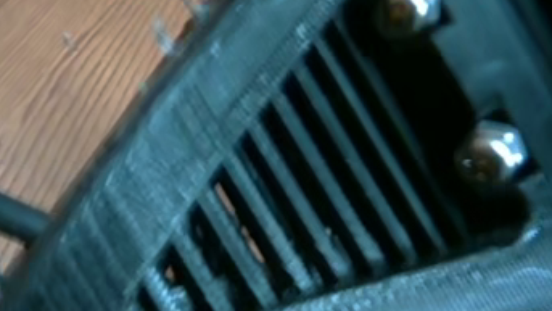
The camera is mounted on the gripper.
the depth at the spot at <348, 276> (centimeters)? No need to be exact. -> ~7 centimeters
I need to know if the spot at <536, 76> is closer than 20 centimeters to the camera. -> Yes
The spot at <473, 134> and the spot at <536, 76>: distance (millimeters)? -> ~10 millimeters
